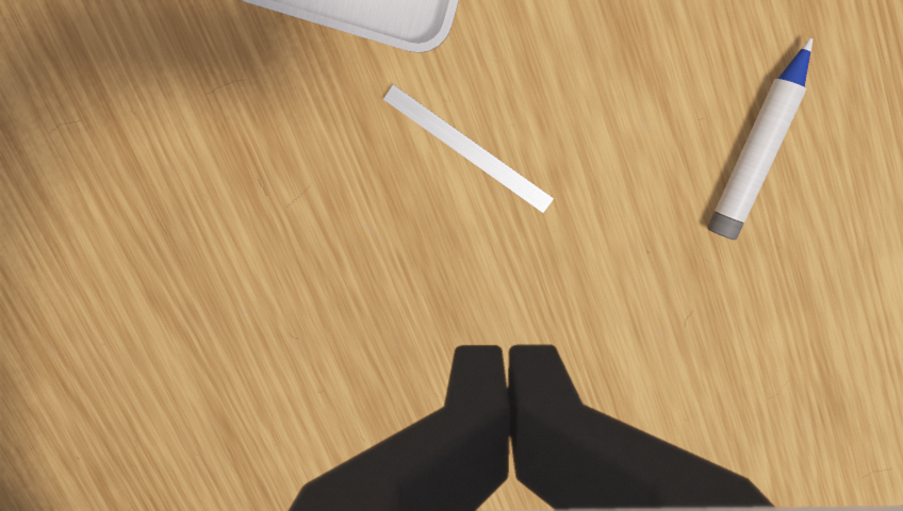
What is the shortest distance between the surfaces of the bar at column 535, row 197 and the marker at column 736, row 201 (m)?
0.094
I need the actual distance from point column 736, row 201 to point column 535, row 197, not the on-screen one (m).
0.117
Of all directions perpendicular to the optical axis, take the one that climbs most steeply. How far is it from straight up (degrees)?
76
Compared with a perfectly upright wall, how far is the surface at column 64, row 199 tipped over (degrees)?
90
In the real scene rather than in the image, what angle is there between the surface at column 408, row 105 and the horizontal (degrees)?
1
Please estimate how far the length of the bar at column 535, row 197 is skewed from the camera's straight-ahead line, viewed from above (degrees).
56
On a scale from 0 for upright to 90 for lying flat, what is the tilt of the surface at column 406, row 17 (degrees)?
90
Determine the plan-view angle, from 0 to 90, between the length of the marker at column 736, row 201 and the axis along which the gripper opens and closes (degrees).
70
